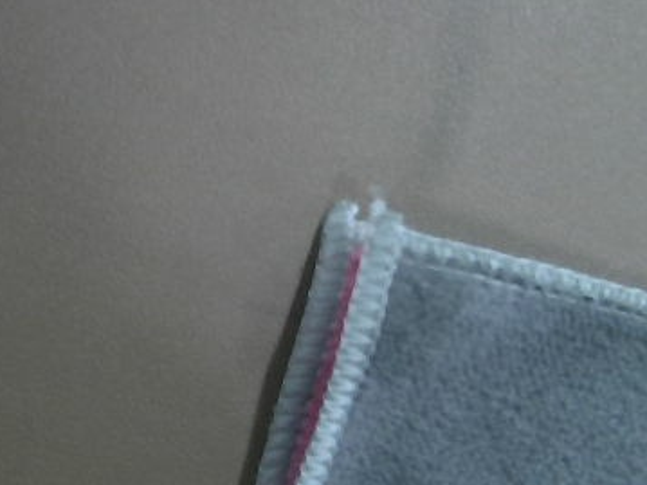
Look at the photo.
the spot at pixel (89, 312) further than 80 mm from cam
yes
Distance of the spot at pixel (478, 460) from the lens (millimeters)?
166 mm
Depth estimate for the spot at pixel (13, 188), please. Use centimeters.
15.0 cm
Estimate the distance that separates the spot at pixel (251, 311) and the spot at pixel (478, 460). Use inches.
2.1 in
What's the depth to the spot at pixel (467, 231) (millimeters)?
173 mm
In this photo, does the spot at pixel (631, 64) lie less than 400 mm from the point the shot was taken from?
yes
